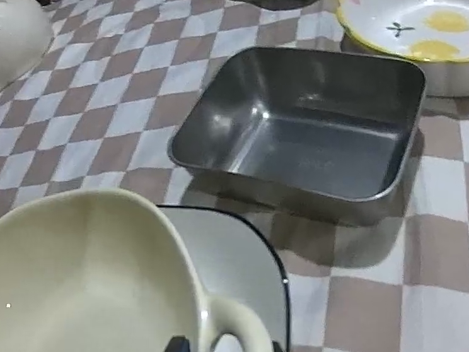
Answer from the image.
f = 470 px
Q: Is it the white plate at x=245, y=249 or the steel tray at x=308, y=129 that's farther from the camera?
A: My answer is the steel tray.
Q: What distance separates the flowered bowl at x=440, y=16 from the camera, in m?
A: Maybe 0.301 m.
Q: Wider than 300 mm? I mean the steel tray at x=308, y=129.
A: No
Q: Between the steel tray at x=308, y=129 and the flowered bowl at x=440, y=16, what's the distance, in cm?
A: roughly 14.9 cm
